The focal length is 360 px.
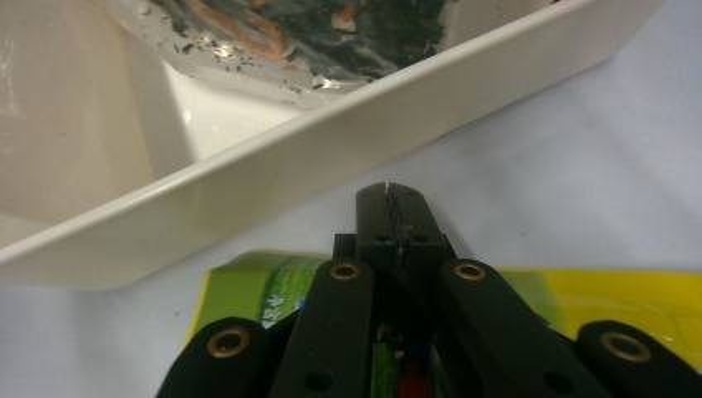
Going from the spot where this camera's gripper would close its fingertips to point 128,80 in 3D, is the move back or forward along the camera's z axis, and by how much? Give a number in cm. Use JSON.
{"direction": "forward", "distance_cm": 3.5}

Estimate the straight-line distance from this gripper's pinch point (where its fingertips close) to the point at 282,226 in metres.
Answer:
0.033

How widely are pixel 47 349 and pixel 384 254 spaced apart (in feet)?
0.387

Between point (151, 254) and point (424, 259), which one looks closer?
point (424, 259)

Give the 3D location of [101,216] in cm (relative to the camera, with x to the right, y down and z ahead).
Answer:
(-4.9, 0.4, 7.1)

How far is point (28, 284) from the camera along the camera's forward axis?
84 mm

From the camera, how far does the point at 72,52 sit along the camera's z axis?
14.8 centimetres

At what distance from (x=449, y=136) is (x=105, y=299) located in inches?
5.11

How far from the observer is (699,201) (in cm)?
10.9

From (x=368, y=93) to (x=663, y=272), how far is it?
9.8cm

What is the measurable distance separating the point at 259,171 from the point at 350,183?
4.7 cm

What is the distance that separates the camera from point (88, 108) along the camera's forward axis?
0.143 meters

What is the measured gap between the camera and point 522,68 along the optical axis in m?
0.101

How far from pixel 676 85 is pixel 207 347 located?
166mm

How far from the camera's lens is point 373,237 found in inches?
3.02

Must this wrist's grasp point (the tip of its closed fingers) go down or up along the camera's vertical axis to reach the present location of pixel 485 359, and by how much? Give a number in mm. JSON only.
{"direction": "down", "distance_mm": 17}

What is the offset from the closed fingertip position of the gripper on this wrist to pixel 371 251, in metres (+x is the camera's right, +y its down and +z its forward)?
(-0.004, 0.004, -0.037)

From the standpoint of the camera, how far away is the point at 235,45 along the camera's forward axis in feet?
0.375

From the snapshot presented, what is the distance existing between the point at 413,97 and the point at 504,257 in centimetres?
5.8

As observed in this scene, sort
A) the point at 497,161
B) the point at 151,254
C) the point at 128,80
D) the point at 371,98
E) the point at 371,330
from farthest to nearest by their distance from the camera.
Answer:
the point at 128,80 → the point at 497,161 → the point at 151,254 → the point at 371,98 → the point at 371,330

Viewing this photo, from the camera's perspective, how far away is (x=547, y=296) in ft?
0.271

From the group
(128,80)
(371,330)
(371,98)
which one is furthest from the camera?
(128,80)

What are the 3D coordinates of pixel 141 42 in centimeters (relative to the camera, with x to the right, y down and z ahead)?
(-9.4, -7.0, 16.1)

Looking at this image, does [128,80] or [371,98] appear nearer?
[371,98]

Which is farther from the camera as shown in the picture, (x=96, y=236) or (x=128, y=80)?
(x=128, y=80)

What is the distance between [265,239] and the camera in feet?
0.396

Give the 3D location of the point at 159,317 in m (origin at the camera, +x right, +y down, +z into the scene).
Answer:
(-0.061, 0.038, 0.115)
